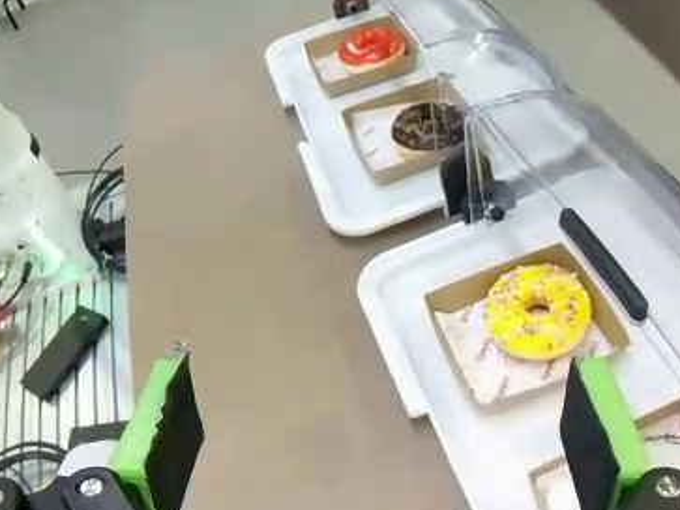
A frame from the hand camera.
Edge to edge, how wide is the yellow donut seen at <538, 304>?
1: 16 cm
2: 5 cm
3: 27 cm
4: 9 cm
-> 4
Which one is more in the foreground, the box seen at <321, 49> or the yellow donut seen at <538, 304>?
1: the box
2: the yellow donut
-> 2
